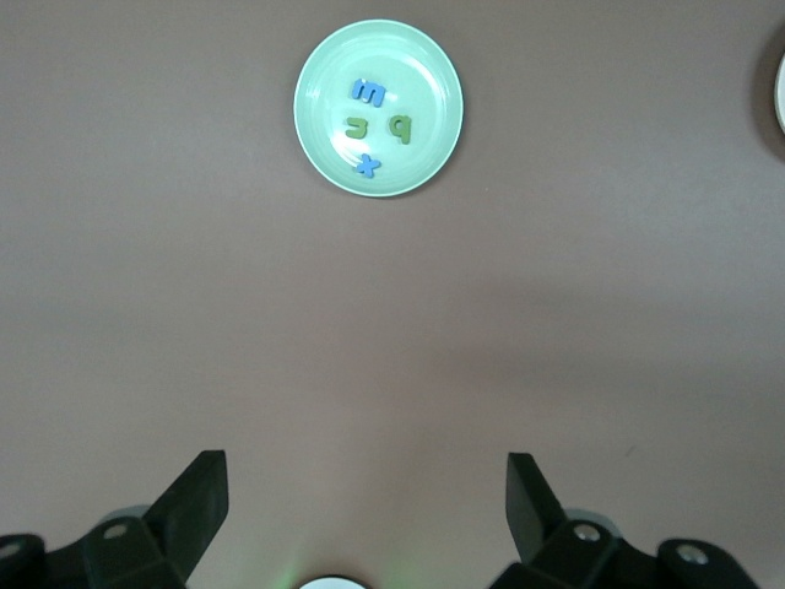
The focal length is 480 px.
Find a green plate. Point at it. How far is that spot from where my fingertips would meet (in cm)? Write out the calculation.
Where the fingertips would meet: at (366, 479), depth ~ 16.4 cm
Green plate: at (429, 80), depth ~ 56.9 cm
Forward = object depth - fingertip depth = 56.9 - 16.4 = 40.5 cm
Right of the fingertips ~ 5.1 cm
Down from the fingertips ~ -32.6 cm
Straight-line distance = sqrt(forward**2 + right**2 + down**2) = sqrt(40.5**2 + 5.1**2 + (-32.6)**2) = 52.2 cm
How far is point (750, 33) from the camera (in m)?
0.56
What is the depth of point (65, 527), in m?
0.70
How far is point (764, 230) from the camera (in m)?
0.60
